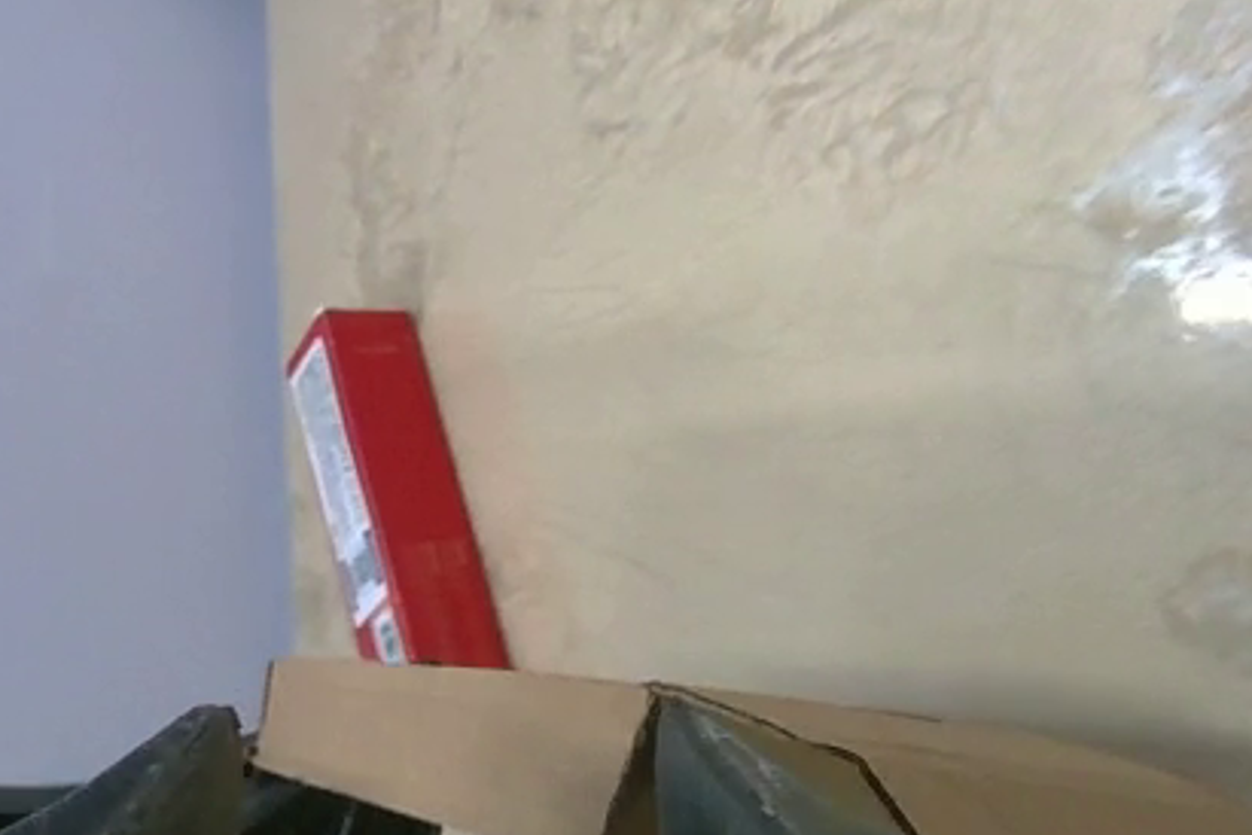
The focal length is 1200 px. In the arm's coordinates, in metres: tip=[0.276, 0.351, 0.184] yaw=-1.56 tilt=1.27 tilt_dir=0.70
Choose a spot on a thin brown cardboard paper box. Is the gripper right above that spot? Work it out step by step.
Thin brown cardboard paper box: pixel (522, 760)
Spot straight below the gripper: (609, 719)
Error right in the image ≈ -0.018 m
Error up in the image ≈ -0.009 m
Image right, in the arm's axes = (cos(yaw), sin(yaw)) = (cos(-1.56), sin(-1.56)) = (0.011, -1.000)
Image up, in the arm's axes = (-sin(yaw), cos(yaw)) = (1.000, 0.011)
Move = error right × image right + error up × image up = -0.018 × (0.011, -1.000) + (-0.009) × (1.000, 0.011) = (-0.009, 0.018) m
Goal = tip + move = (0.276, 0.351) + (-0.009, 0.018) = (0.267, 0.369) m
Distance to move = √((-0.009)² + 0.018²) = 0.02012 m
Lined up (within 0.02 m)? 0.02012 ≥ 0.02, so no
